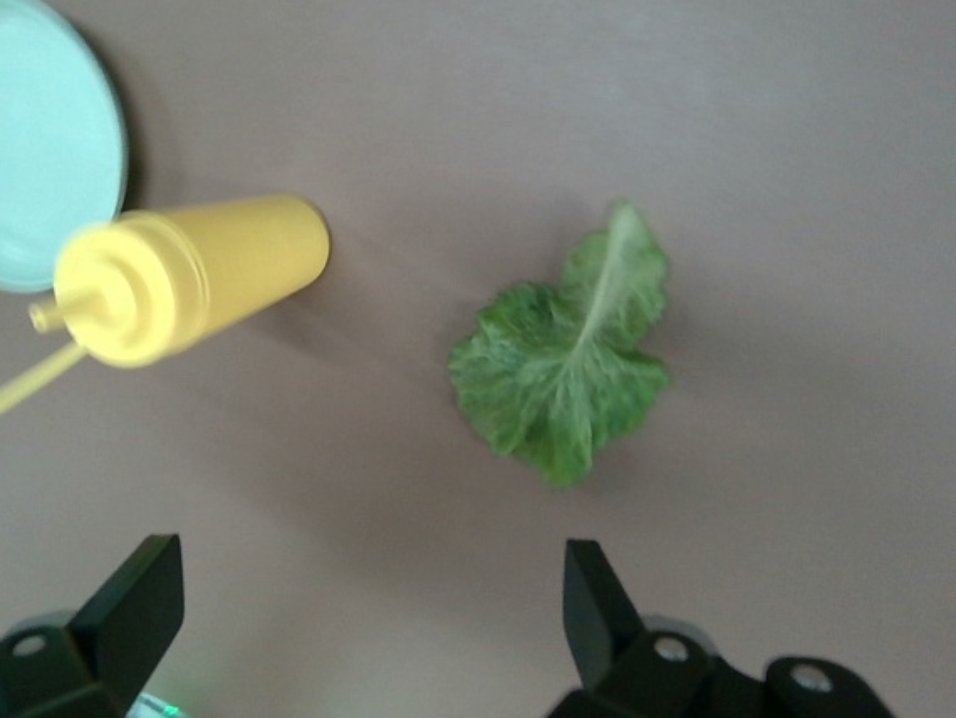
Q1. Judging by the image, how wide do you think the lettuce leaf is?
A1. Roughly 14.0 cm

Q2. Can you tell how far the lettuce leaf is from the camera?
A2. Roughly 38.2 cm

